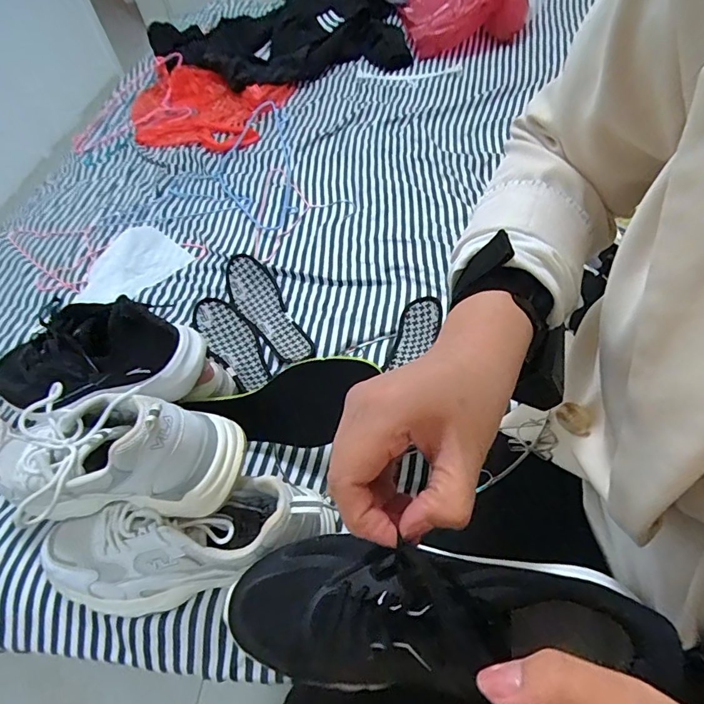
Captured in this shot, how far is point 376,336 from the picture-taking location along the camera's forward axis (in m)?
0.677

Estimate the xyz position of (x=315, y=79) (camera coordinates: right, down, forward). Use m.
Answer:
(-0.088, -0.652, 1.128)

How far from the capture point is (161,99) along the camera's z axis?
1077mm

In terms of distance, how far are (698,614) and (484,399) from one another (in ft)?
0.649

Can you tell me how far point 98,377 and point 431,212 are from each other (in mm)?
600

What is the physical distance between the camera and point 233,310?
0.716 m

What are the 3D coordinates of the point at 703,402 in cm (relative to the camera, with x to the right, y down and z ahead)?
(15.5, 2.2, 20.8)

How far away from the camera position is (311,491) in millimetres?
522

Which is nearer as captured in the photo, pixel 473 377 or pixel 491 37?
pixel 473 377

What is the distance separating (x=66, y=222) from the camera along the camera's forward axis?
871 mm

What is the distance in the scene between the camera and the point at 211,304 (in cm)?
71.3

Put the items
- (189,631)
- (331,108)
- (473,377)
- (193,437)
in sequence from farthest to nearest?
(331,108) > (189,631) > (193,437) > (473,377)

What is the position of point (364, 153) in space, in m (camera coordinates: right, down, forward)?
(0.026, -0.398, 0.945)

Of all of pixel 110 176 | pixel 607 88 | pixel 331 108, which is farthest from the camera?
pixel 331 108

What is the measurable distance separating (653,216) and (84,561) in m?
0.540

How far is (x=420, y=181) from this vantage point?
35.13 inches

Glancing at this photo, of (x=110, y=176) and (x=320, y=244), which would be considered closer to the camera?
(x=320, y=244)

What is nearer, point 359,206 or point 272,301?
point 272,301

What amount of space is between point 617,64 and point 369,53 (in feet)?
3.390

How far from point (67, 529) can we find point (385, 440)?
0.421m

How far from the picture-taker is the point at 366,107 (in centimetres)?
103.9

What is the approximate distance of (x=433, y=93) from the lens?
1.048m

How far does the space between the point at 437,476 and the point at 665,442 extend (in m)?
0.114
